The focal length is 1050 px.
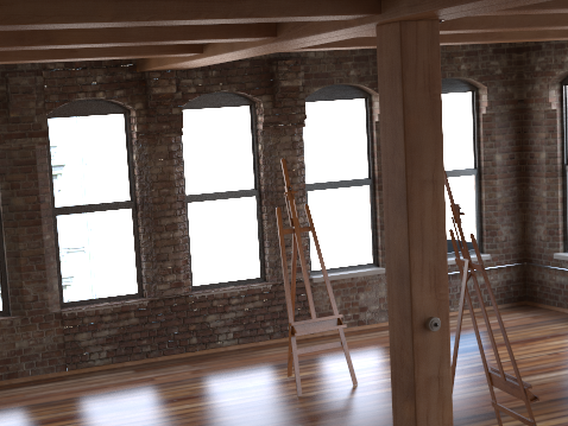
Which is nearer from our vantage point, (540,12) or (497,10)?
(497,10)

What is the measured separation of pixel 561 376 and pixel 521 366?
528 millimetres

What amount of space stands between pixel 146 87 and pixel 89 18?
516 centimetres

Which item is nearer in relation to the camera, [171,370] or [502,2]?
[502,2]

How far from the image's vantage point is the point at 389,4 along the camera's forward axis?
21.5 feet

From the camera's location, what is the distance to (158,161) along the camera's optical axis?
1111cm

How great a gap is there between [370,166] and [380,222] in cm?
67

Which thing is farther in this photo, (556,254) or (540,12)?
(556,254)

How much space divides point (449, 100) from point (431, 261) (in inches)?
250

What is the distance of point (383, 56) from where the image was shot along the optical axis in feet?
22.6

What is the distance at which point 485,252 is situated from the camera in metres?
13.2

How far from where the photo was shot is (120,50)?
29.2 feet

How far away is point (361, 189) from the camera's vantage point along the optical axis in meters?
12.4

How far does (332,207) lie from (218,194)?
4.75 feet

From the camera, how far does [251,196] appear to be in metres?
11.8

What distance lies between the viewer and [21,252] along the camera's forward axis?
10521 mm

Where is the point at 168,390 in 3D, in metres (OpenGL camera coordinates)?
(-1.11, -1.70, -9.95)

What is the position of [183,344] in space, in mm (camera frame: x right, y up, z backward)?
(-1092, -1435, -11358)

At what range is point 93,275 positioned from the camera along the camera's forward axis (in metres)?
11.0

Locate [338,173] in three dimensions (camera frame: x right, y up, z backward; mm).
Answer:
(617, 450, -12296)

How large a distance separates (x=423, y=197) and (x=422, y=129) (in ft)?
1.41

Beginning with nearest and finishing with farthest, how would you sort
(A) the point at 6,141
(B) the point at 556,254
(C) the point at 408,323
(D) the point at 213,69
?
(C) the point at 408,323
(A) the point at 6,141
(D) the point at 213,69
(B) the point at 556,254

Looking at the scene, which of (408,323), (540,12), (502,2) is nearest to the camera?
(502,2)
